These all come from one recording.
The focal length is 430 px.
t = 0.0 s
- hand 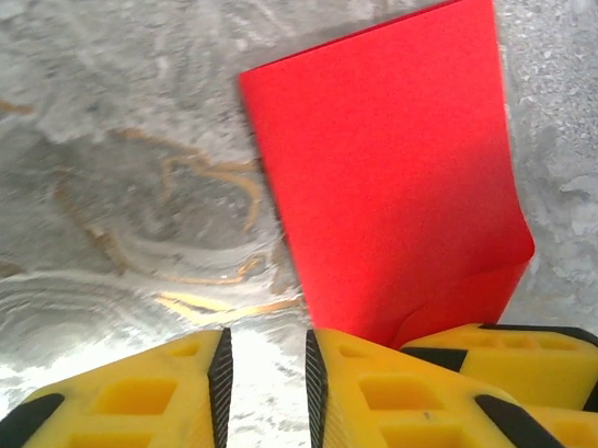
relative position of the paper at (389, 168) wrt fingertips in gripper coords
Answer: Right: 3.8 cm, up: 2.0 cm, forward: 5.7 cm
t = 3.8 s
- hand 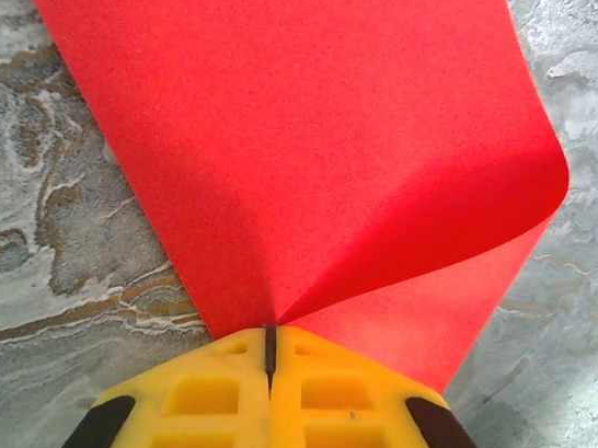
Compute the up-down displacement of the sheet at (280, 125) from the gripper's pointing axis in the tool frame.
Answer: Up: 4.7 cm
